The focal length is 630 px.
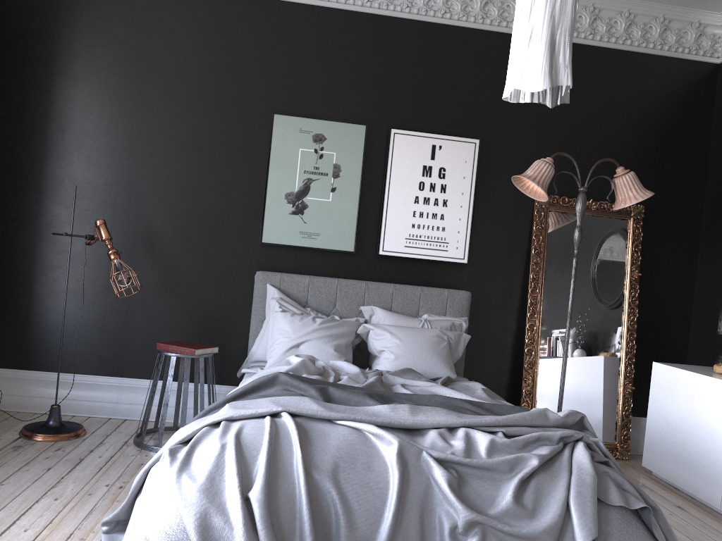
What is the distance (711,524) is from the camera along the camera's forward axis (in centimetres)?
393

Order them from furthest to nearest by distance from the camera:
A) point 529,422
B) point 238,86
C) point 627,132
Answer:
1. point 627,132
2. point 238,86
3. point 529,422

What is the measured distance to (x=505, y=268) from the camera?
539 centimetres

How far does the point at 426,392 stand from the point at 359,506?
1.28m

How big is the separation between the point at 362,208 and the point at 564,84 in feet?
12.2

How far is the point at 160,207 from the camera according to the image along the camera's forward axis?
5.06 metres

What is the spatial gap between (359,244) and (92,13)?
9.21ft

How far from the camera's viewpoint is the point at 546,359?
5297 mm

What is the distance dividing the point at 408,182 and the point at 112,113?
2.45 meters

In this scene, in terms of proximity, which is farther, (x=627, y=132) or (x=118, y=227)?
(x=627, y=132)

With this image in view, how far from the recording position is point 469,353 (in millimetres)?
5374

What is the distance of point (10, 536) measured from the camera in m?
2.87

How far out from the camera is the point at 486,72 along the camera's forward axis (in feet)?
17.5

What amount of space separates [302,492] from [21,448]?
2.62 metres

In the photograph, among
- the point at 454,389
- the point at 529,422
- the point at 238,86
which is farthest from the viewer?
the point at 238,86

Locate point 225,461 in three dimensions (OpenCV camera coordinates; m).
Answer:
(-0.55, 0.72, 2.52)

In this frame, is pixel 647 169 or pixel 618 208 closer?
pixel 618 208

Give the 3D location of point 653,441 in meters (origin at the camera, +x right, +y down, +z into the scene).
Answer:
(2.28, 1.24, 4.88)

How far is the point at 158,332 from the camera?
509cm

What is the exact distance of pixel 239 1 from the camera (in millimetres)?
5085

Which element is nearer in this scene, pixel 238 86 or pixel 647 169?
pixel 238 86

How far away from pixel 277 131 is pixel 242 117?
12.1 inches

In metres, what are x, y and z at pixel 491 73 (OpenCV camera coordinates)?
(1.11, -1.79, 5.33)
